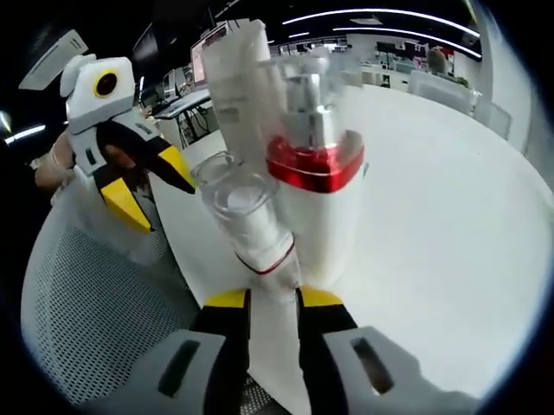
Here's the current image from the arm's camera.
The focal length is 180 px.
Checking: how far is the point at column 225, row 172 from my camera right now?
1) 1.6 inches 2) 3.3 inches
2) 3.3 inches

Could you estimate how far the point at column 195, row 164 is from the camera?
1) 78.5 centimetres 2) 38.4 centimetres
2) 38.4 centimetres

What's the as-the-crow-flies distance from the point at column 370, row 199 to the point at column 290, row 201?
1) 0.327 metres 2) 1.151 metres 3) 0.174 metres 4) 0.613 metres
3) 0.174 metres

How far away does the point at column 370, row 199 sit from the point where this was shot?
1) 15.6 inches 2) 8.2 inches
2) 8.2 inches

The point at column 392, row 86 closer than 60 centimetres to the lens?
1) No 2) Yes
1) No

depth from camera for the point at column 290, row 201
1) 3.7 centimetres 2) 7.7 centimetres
2) 7.7 centimetres

